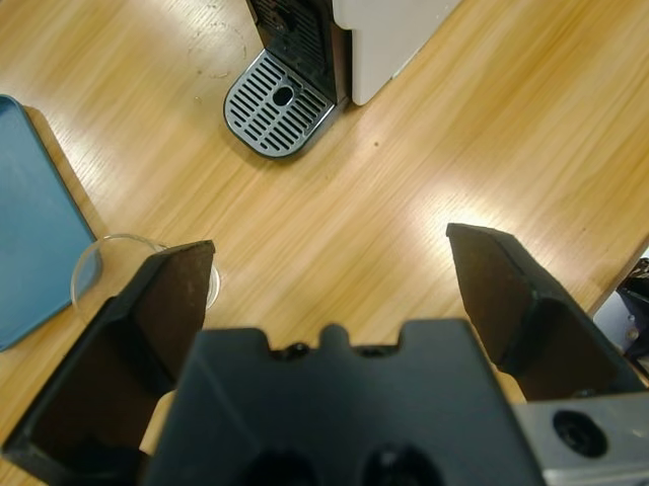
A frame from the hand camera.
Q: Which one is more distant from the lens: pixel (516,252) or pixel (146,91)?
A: The more distant is pixel (146,91).
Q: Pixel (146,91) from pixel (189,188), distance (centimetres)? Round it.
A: I'd say 11cm.
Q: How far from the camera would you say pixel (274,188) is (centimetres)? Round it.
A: Approximately 29cm.
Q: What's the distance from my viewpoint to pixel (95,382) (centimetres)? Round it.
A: It's about 7cm away.
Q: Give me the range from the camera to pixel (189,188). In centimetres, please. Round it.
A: I'd say 29cm.
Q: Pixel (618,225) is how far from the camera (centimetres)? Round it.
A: Somewhere near 26cm.
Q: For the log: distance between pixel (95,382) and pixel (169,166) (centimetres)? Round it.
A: I'd say 28cm.
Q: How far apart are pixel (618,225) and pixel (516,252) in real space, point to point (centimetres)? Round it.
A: 27cm or so.
